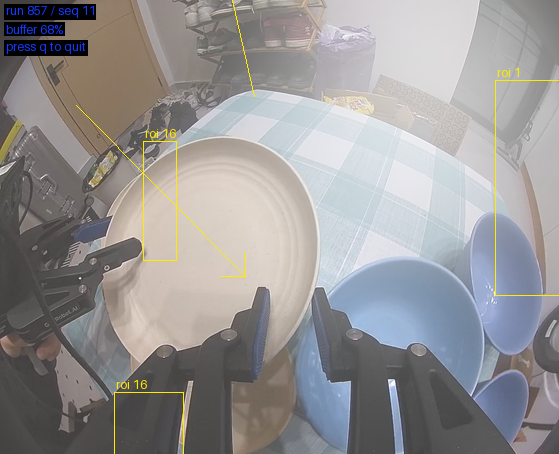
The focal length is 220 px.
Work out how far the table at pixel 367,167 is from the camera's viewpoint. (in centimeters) roughly 30.5 centimetres
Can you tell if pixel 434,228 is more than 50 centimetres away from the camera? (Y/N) N
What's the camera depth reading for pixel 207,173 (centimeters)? roughly 17.8 centimetres
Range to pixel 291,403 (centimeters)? roughly 15.4 centimetres
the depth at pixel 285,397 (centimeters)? roughly 16.1 centimetres
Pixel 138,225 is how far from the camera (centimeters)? roughly 16.9 centimetres
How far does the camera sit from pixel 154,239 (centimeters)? roughly 16.8 centimetres
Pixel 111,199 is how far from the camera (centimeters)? roughly 69.4 centimetres
